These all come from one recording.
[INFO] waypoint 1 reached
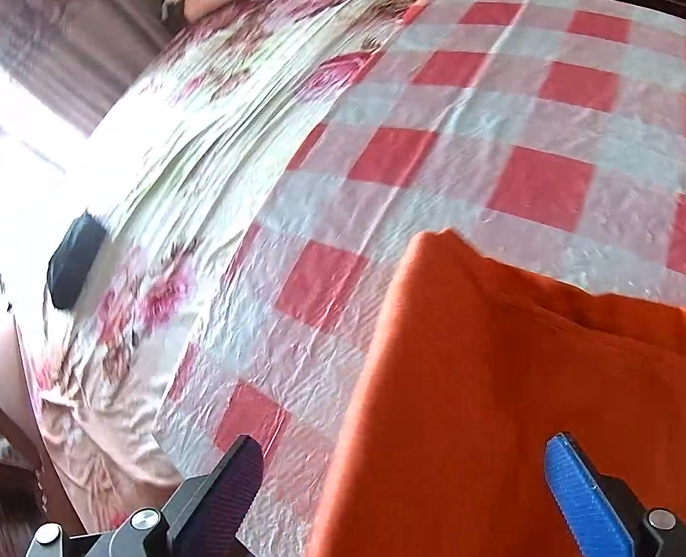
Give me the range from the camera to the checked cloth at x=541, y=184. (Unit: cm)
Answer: 21.7
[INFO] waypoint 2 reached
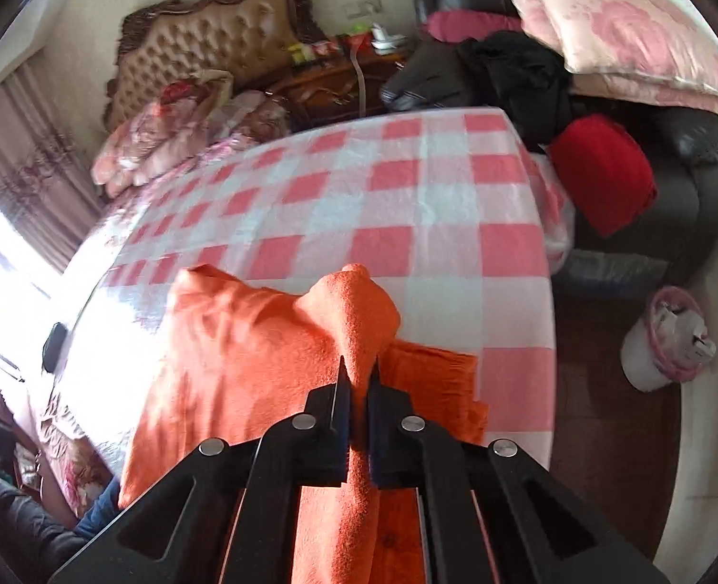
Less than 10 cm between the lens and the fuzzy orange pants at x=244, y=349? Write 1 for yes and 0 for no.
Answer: 0
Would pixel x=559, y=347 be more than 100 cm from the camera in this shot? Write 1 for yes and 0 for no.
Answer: 0
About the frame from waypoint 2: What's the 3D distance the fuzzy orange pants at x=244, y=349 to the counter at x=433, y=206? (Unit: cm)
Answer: 20.4
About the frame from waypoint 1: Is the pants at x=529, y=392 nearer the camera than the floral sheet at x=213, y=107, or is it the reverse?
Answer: pants
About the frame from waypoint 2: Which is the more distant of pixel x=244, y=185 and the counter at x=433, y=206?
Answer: pixel x=244, y=185
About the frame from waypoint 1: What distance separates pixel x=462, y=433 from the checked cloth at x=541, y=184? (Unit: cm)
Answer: 16.2
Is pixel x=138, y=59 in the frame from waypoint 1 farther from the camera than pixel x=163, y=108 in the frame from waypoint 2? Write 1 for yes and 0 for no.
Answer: 1
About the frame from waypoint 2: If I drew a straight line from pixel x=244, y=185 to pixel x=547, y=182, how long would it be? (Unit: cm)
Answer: 49.9
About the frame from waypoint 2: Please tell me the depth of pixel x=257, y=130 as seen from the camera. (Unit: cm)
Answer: 101.2
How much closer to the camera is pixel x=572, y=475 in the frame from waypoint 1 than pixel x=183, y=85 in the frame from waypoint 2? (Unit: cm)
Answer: 83.1
